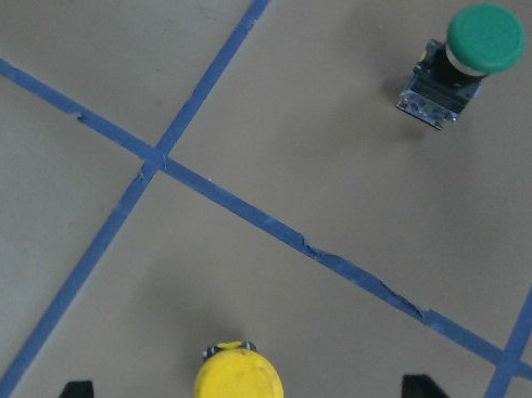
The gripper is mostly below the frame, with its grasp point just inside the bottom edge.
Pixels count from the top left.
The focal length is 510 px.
Please find the distance between the cap seen at (x=238, y=392) and the gripper's fingertips.
Options: 2.3 in | 1.5 in
2.3 in

